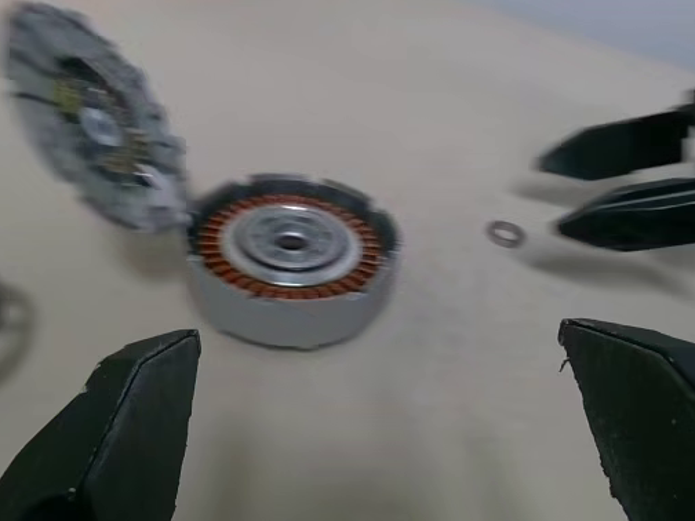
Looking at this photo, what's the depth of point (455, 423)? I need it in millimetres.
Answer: 189
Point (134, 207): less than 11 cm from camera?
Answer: No
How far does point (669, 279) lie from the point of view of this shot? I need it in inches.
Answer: 10.9
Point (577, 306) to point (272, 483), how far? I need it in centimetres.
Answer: 16.2
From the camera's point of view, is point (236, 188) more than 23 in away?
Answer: No
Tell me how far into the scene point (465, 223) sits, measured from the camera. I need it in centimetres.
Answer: 28.9
